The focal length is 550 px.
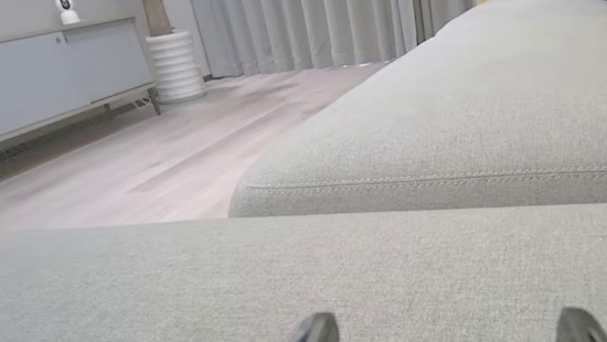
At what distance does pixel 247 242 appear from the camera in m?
0.34

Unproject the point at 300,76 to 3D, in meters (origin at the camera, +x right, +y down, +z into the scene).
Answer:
(0.003, -0.590, 3.784)

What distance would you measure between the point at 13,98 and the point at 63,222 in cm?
95.6

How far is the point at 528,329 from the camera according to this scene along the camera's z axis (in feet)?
0.57

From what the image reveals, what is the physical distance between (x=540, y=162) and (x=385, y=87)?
365 millimetres

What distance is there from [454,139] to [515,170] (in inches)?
3.07

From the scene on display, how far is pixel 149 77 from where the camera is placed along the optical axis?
3.25 m

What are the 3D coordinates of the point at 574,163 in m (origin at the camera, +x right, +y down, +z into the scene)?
(0.235, -0.012, 0.452)

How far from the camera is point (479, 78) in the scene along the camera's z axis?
0.70 metres

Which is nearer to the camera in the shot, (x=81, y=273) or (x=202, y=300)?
(x=202, y=300)

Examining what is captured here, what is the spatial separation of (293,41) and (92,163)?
6.356 ft

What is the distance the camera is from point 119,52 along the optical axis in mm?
3077

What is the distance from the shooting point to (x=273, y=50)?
4.11 m

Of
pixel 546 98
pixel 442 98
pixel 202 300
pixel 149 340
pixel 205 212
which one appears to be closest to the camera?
pixel 149 340

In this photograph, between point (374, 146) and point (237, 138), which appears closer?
point (374, 146)

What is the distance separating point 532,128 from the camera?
0.51 metres

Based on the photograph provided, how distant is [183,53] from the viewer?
139.60 inches

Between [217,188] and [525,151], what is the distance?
1380 millimetres

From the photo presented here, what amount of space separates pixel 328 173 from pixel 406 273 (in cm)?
32.4

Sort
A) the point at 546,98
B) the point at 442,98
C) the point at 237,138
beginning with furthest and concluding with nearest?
the point at 237,138 → the point at 442,98 → the point at 546,98

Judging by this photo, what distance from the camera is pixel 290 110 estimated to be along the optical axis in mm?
2755

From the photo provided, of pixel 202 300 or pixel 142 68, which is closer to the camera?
pixel 202 300

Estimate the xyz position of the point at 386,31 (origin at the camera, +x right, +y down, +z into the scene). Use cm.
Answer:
(54.5, -88.8, 370.9)
